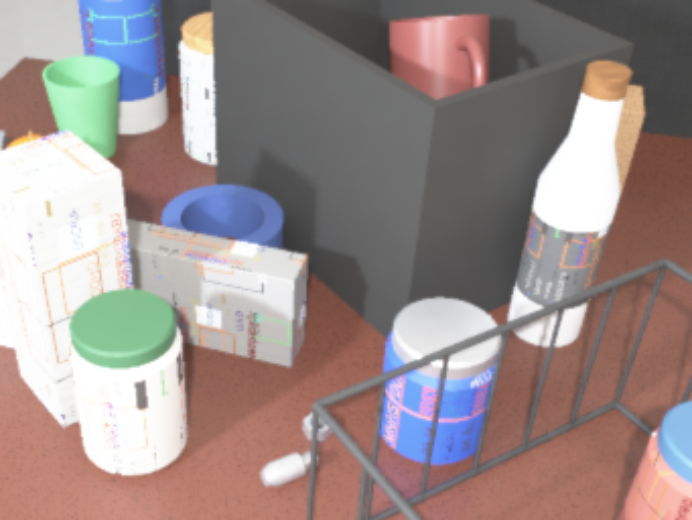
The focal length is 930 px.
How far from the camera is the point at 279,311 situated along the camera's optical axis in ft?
2.346

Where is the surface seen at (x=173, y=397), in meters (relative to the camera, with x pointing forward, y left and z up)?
(0.619, 0.117, -0.093)

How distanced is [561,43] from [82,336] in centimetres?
45.9

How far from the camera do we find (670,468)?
0.539 meters

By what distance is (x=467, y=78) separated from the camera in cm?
77.7

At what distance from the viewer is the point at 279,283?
69.9 centimetres

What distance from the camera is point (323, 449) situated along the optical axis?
0.676 m

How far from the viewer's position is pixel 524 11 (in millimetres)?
810

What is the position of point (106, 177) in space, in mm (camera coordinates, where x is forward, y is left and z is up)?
(593, 155, 54)

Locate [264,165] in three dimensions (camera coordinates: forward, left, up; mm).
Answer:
(859, 76, 87)

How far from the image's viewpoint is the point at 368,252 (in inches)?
30.08

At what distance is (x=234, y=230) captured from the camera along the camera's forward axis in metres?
0.885

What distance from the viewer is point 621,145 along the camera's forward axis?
0.964 m
